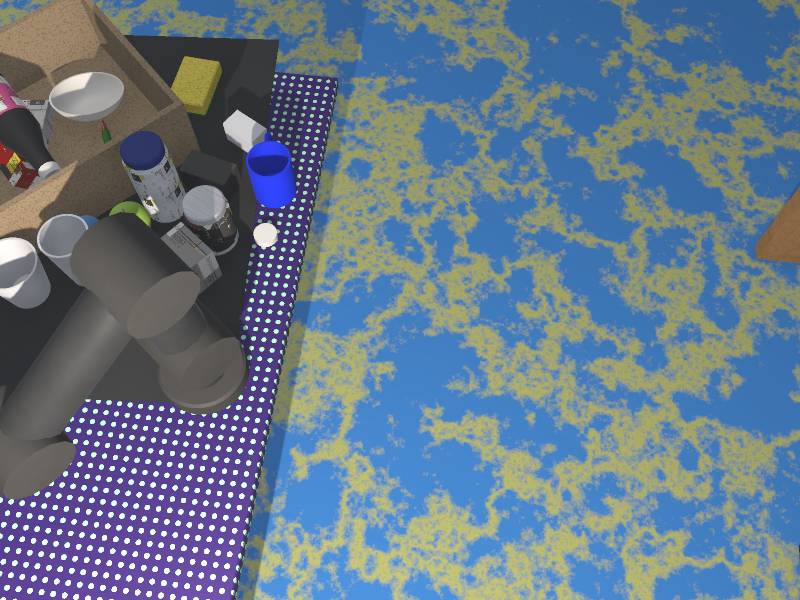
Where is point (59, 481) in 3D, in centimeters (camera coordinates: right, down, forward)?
(-44.7, 23.8, 110.2)

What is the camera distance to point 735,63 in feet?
7.472

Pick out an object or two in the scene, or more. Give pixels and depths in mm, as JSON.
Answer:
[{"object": "cup", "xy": [17, 270], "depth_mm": 1217}, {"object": "mug", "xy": [270, 164], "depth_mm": 1288}]

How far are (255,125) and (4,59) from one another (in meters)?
0.412

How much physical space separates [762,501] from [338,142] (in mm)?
1301

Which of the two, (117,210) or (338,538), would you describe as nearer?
(117,210)

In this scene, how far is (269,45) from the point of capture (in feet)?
4.686

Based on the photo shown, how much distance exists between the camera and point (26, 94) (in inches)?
54.27

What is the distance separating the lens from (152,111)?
136.3 centimetres

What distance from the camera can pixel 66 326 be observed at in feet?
2.910

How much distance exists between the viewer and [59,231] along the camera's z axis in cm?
117.5

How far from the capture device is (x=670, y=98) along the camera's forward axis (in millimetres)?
2225

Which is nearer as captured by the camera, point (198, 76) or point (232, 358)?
point (232, 358)

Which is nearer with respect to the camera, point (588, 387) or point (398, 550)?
point (398, 550)

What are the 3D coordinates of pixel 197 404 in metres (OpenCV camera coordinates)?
(-0.268, 0.138, 1.110)

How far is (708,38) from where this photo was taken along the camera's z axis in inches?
91.21

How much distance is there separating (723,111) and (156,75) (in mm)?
1555

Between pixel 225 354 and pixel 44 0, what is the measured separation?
1.800 metres
